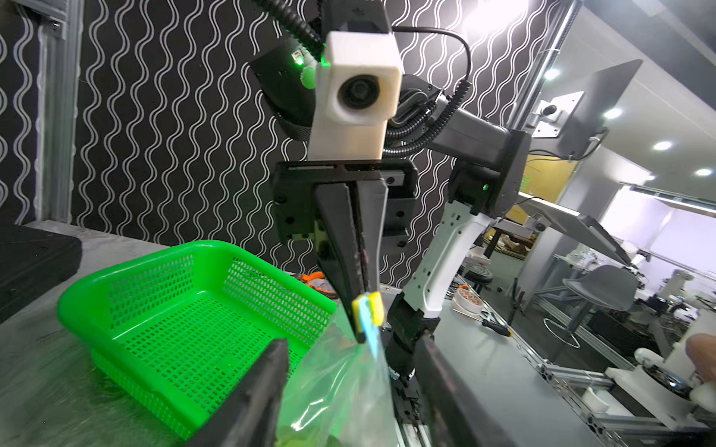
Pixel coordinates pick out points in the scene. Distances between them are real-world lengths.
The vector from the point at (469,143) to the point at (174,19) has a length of 626 millimetres.
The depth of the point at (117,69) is 528 millimetres.
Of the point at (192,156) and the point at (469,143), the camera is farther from the point at (192,156).
